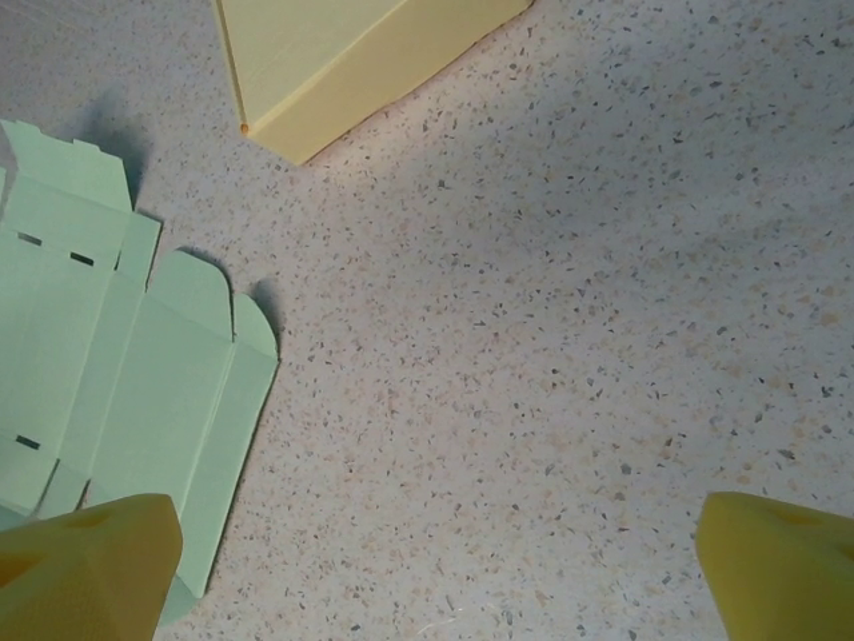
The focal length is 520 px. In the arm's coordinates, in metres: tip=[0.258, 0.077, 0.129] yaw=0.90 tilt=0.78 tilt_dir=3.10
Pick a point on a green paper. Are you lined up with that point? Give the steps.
Green paper: at (135, 387)
Going straight down, the gripper lands at: (597, 457)
Gap right in the picture ≈ -0.303 m
Gap up in the picture ≈ 0.034 m
Picture right, in the arm's axes = (cos(yaw), sin(yaw)) = (cos(0.90), sin(0.90)) = (0.622, 0.783)
Picture up, in the arm's axes = (-sin(yaw), cos(yaw)) = (-0.783, 0.622)
Move = gap right * picture right + gap up * picture up = -0.303 * (0.622, 0.783) + 0.034 * (-0.783, 0.622) = (-0.215, -0.216) m
Goal = tip + move = (0.258, 0.077) + (-0.215, -0.216) = (0.043, -0.139) m
Length of the move = sqrt((-0.215)^2 + (-0.216)^2) = 0.305 m
Lined up (within 0.02 m)? 0.305 >= 0.02, so no
